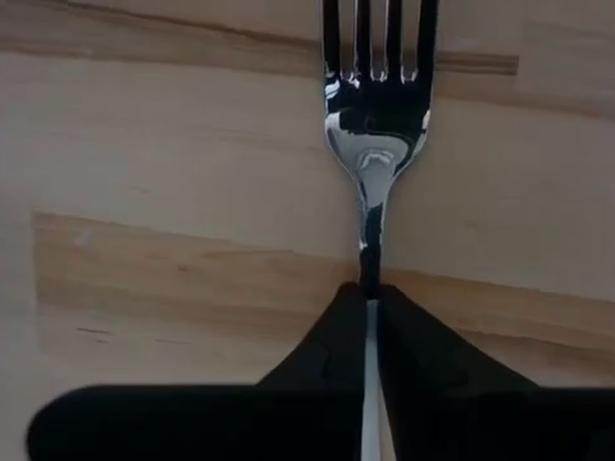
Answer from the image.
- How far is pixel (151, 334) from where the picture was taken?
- 12.1cm, roughly.
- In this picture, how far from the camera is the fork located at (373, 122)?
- I'd say 9.3cm.
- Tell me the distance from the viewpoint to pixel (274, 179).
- It's 10.3cm away.
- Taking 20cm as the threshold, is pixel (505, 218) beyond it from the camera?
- No
